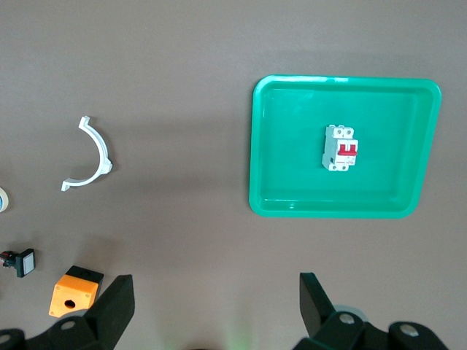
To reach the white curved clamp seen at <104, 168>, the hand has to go left.
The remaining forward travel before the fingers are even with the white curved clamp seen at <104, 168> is 37 centimeters.
